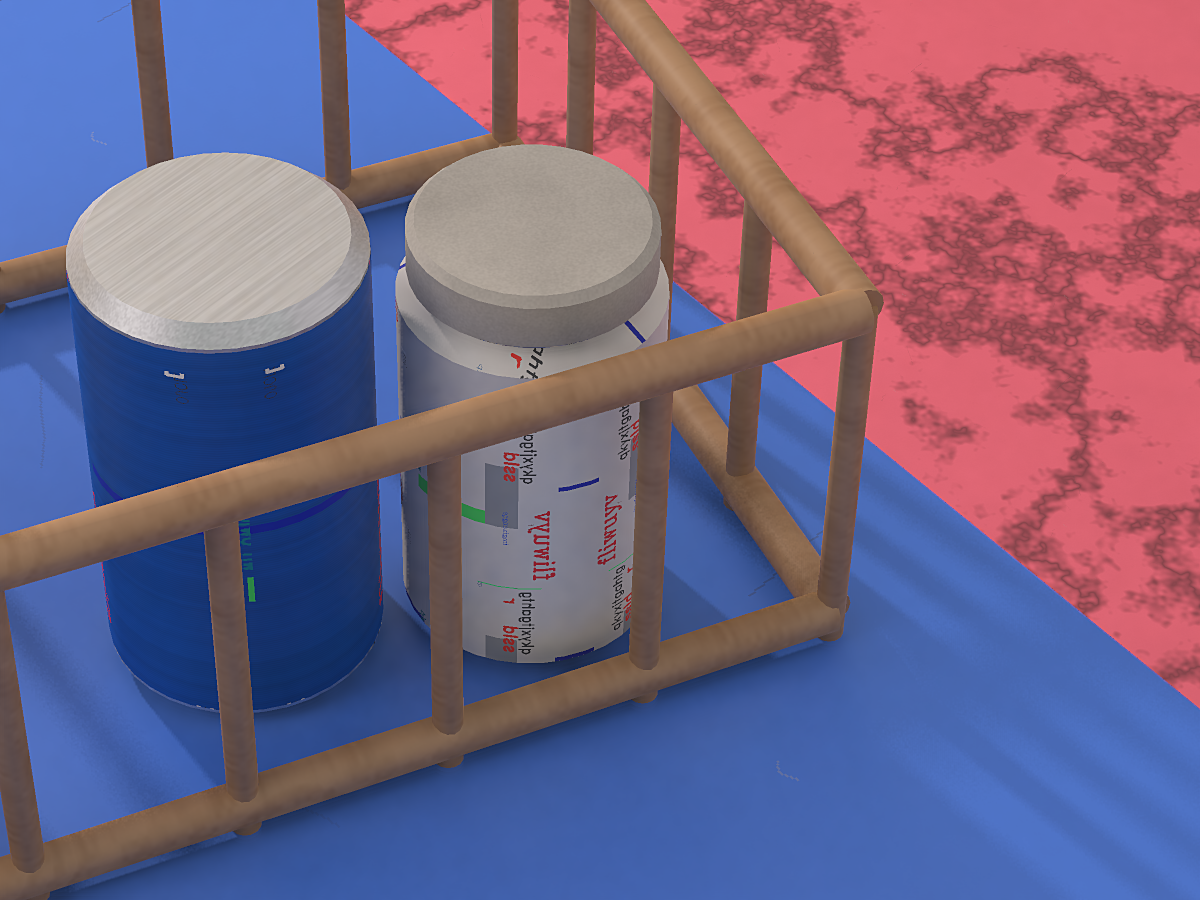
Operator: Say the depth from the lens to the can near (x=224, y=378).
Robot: 66.8 centimeters
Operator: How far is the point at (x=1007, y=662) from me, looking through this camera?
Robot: 76.4 centimeters
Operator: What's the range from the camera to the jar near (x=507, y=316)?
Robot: 68.1 centimeters
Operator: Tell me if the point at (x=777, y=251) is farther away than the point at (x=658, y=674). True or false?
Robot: True
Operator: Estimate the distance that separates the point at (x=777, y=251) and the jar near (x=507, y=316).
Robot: 143.0 centimeters
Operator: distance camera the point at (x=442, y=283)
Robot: 68.4 centimeters
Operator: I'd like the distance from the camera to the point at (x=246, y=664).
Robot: 68.3 centimeters
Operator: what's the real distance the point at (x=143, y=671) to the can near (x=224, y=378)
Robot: 10.4 centimeters
